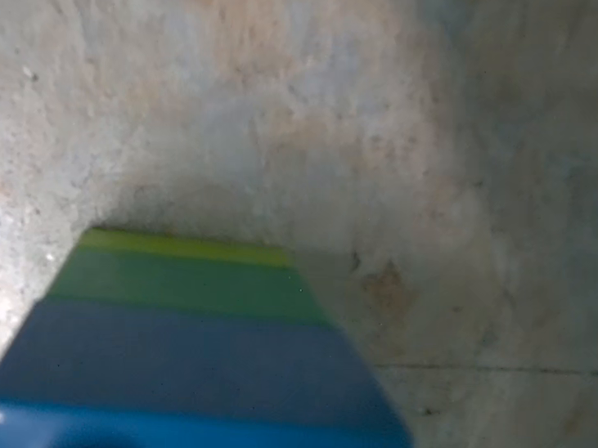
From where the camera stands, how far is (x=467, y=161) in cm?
8.6

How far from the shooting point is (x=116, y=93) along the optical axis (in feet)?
0.241

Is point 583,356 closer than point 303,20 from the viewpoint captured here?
No

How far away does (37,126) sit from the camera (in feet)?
0.236

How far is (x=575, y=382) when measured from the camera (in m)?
0.098

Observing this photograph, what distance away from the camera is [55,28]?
70mm

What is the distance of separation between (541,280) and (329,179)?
34 millimetres

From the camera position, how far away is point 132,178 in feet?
0.251

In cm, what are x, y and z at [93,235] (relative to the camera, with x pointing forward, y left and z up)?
(7.7, 3.0, -0.2)

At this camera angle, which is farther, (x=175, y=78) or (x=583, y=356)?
(x=583, y=356)

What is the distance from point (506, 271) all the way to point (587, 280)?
0.038 ft

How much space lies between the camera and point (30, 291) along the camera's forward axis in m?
0.077

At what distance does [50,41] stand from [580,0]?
6.9cm

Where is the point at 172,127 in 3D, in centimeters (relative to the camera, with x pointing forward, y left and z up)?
(7.6, 1.8, 1.3)

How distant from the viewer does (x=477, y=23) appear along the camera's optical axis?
8.2cm

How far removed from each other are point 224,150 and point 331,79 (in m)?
0.017

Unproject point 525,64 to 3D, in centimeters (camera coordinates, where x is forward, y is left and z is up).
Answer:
(8.5, -2.8, 1.9)

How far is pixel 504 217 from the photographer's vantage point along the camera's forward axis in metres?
0.089

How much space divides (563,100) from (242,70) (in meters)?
0.043

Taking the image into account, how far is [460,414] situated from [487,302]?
0.017 m

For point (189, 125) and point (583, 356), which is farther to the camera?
point (583, 356)
